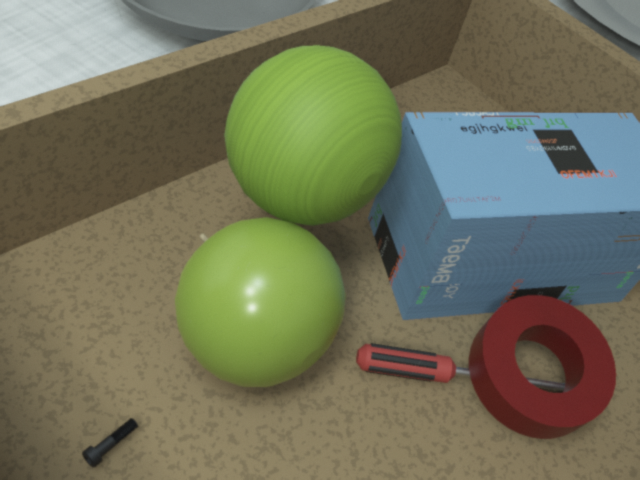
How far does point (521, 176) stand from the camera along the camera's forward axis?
0.32 meters

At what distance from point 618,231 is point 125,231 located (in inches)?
9.24

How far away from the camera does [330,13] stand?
387mm

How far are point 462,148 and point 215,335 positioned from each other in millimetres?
141

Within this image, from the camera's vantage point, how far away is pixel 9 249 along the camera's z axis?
0.34m

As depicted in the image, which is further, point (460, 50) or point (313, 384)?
point (460, 50)

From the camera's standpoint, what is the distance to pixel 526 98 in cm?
46.8

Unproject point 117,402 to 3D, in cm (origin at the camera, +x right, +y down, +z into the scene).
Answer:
(-8.4, 6.7, 29.8)

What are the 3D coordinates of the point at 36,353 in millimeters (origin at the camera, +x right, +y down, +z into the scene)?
(-120, 48, 306)

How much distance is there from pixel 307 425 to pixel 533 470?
100mm

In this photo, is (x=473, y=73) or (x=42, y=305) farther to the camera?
(x=473, y=73)

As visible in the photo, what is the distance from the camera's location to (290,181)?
0.894 ft

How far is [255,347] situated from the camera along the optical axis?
270mm

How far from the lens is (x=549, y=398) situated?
0.31 metres

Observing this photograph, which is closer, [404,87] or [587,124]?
[587,124]

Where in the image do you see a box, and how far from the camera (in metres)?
(510, 211), 0.306 metres

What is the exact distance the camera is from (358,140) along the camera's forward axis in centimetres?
27.0

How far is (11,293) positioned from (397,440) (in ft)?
0.60
